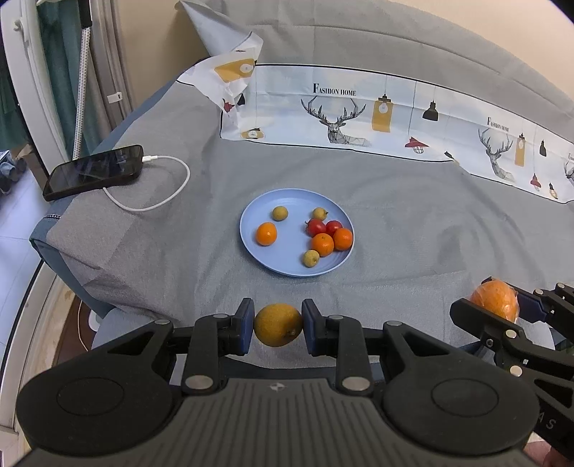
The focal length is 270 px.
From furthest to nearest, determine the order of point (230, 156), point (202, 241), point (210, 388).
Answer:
point (230, 156) → point (202, 241) → point (210, 388)

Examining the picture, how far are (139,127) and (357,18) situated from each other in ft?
2.063

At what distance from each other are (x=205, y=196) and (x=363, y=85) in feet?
1.806

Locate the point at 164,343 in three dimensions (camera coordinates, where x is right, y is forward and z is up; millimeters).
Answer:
(-39, 80, -35)

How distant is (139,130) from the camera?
1.226 ft

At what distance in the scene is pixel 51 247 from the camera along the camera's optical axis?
228 mm

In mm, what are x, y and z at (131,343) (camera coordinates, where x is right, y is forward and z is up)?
(-50, 75, -35)

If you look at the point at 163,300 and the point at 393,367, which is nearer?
the point at 393,367

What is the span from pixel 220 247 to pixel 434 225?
0.440 m

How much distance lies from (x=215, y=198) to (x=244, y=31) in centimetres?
47.5

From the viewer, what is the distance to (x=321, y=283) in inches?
16.00

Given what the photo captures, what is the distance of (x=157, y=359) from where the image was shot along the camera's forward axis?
0.229 feet

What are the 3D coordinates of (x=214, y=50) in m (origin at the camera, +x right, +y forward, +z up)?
(-0.173, 0.569, 0.509)

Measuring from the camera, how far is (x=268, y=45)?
58.4 cm

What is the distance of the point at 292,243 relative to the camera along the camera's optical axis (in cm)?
45.0

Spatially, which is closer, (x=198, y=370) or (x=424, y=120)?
(x=198, y=370)

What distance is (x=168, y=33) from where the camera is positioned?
675 mm

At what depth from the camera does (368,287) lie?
1.337ft

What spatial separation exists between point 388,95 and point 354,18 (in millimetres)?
254

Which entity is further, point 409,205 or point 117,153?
point 409,205

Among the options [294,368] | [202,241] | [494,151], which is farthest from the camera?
[494,151]

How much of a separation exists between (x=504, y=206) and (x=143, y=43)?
1.323 m

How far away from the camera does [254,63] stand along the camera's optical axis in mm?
595
